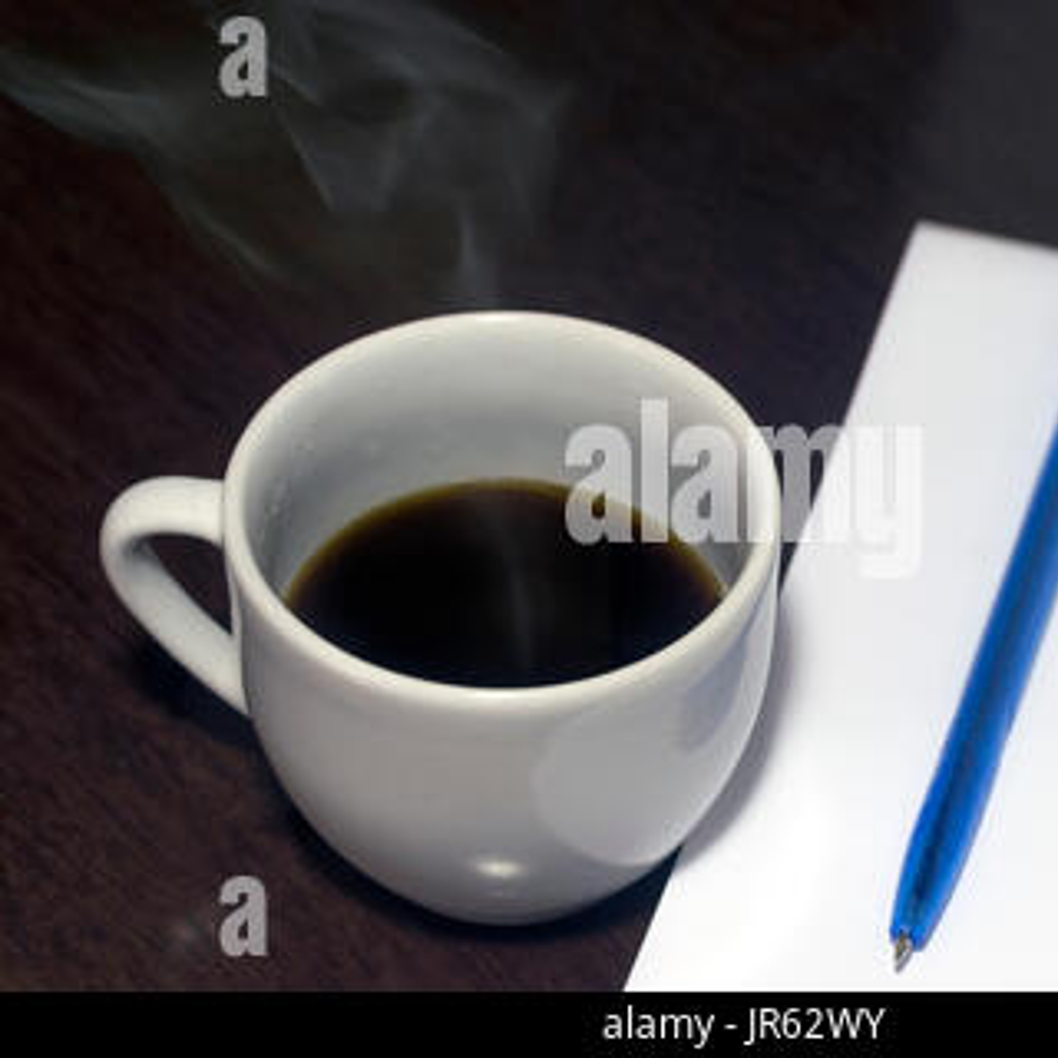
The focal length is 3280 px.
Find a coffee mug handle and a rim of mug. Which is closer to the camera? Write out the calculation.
Coffee mug handle: at (160, 586), depth ≈ 46.3 cm
Rim of mug: at (500, 695), depth ≈ 41.6 cm
Comparison: 41.6 < 46.3
Closer to the camera: rim of mug
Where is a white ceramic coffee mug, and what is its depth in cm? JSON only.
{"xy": [454, 745], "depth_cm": 42.1}
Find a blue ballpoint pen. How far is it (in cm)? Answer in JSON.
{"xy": [1036, 573], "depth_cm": 51.6}
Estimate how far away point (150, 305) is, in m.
0.559
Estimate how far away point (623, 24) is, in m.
0.632
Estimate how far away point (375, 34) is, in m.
0.591
